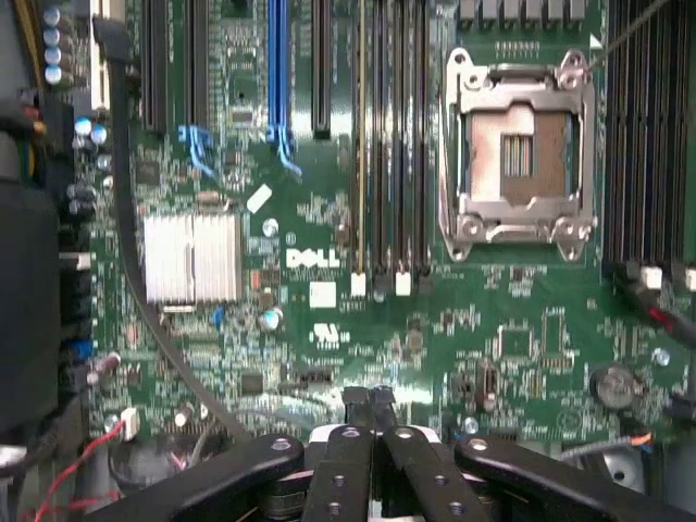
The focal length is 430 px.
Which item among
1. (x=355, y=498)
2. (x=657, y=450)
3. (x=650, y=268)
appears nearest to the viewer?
(x=355, y=498)

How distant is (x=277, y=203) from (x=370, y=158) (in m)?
0.051

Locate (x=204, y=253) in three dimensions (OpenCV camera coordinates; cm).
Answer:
(-6.8, -0.6, 20.7)

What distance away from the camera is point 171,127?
0.696ft

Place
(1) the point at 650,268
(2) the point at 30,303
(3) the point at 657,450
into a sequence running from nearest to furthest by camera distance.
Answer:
(2) the point at 30,303
(1) the point at 650,268
(3) the point at 657,450

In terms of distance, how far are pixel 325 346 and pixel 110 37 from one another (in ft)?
0.569

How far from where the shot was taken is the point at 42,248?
18.2 cm

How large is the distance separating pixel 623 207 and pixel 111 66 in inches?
9.89

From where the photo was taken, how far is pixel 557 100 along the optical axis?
0.204m

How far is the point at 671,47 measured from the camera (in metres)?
0.205

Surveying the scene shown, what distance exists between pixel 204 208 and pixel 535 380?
0.187 m

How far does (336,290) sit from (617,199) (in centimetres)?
14.5

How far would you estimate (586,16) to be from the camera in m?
0.208

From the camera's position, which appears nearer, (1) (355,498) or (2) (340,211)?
(1) (355,498)

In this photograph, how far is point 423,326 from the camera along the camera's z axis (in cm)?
21.5

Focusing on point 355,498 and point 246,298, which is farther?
point 246,298

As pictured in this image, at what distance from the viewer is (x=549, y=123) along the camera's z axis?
8.16 inches

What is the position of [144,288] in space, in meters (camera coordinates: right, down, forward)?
(-0.101, 0.011, 0.212)

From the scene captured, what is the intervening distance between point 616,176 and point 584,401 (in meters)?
0.113

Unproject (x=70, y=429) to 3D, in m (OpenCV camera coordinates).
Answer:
(-0.130, 0.077, 0.199)

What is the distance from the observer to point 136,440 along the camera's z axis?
0.721 feet

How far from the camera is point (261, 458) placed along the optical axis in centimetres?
9.3
